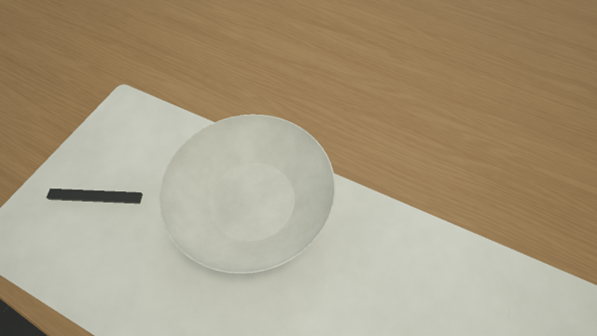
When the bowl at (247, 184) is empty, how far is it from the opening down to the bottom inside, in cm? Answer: ~3.4 centimeters.
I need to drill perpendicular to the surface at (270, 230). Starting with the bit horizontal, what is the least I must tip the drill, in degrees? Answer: ~89°.
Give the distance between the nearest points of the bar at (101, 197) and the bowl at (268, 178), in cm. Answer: ~5.0 centimeters.
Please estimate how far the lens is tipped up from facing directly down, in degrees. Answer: ~29°.
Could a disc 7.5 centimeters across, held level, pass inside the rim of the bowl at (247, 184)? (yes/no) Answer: Yes.
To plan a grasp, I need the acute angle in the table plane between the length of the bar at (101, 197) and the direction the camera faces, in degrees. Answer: ~86°.
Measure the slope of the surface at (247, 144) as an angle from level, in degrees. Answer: ~38°.
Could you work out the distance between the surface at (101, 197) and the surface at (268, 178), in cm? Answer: ~17.2 centimeters.
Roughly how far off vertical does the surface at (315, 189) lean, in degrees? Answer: ~50°.
